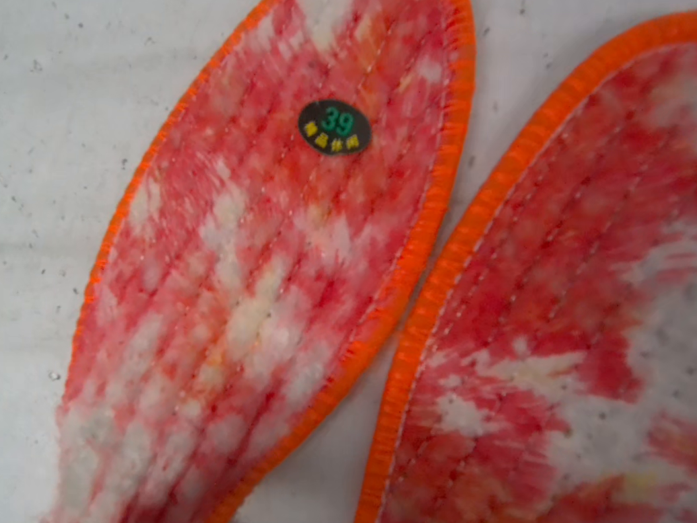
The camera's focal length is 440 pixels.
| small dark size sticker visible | yes |
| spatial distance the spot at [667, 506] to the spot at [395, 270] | 6.6 centimetres |
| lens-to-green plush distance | not in the image |
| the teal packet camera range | not in the image |
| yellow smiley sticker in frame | no |
